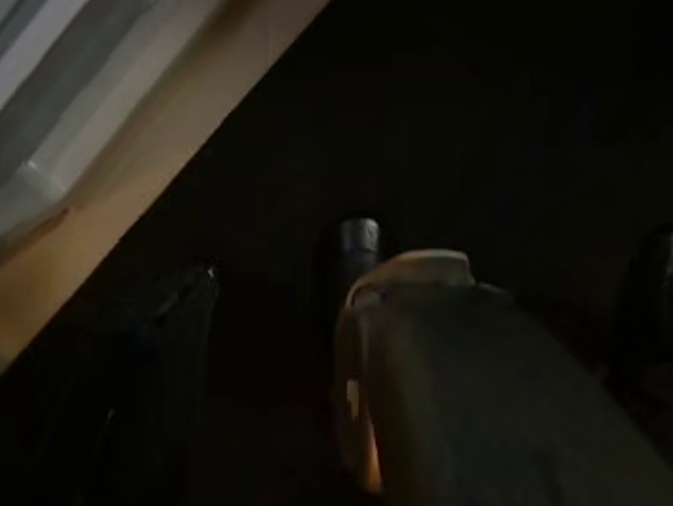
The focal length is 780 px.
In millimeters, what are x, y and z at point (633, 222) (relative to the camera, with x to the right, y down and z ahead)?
(247, -25, 628)

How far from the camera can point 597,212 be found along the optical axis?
2.059 feet

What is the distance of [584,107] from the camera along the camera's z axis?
628 millimetres

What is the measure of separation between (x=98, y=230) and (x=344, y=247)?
20.8 centimetres

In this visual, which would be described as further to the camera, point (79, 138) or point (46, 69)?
point (79, 138)

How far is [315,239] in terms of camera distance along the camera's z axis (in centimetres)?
63.9

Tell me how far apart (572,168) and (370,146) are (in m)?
0.17

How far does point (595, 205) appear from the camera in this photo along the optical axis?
62.8 centimetres

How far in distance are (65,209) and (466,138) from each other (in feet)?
1.07

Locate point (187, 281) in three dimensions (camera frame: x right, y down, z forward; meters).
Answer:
(-0.018, 0.003, 0.096)

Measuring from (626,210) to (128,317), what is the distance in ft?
1.96

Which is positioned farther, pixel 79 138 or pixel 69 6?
pixel 79 138

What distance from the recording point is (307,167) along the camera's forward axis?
0.64 meters

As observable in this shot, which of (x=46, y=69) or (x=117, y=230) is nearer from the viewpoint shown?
(x=46, y=69)

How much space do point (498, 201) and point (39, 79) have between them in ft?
1.24

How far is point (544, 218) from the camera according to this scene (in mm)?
630

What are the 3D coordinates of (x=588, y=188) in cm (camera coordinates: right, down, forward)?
(20.9, -5.4, 62.7)

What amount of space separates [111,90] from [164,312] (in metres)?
0.51

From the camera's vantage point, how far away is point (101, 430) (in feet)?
0.25

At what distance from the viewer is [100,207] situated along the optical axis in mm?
648

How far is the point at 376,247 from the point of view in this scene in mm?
607
